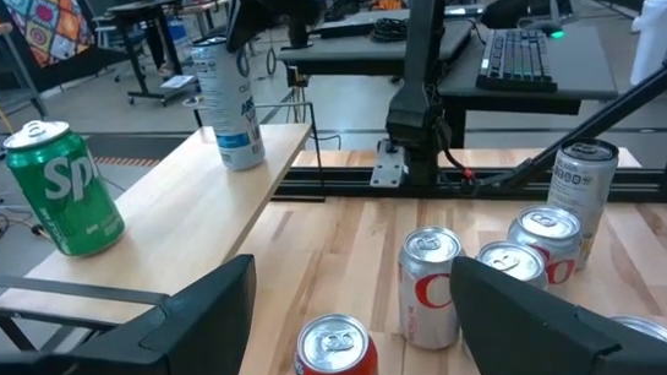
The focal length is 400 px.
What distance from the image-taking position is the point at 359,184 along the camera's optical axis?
0.703m

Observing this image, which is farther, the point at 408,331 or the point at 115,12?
the point at 115,12

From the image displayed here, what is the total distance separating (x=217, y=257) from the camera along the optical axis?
1.184 ft

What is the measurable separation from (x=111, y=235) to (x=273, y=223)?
29.2cm

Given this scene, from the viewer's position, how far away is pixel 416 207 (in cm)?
64.7

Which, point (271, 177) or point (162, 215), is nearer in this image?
point (162, 215)

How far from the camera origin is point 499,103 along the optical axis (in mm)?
893

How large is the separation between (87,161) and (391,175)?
0.474 meters

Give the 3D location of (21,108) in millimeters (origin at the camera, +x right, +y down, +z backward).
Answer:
(-3160, -800, -3883)

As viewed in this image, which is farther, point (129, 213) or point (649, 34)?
point (649, 34)

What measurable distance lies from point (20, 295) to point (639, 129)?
10.326 ft

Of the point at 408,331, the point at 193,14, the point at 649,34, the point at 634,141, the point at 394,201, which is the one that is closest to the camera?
the point at 408,331

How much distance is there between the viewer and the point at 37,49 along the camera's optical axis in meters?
4.790

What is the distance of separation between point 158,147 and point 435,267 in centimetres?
318.1

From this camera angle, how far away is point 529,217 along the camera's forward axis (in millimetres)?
404

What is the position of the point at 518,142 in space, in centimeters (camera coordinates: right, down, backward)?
(117.4, -28.2, -257.5)

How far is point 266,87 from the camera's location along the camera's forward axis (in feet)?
13.678

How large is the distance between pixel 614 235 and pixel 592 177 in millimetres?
173

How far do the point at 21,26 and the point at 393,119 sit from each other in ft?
19.143

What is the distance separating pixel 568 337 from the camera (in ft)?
0.210

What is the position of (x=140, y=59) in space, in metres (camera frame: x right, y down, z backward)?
(-2.296, -1.515, -4.648)

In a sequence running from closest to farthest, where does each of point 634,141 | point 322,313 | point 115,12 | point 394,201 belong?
1. point 322,313
2. point 394,201
3. point 634,141
4. point 115,12

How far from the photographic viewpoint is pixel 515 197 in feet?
2.081
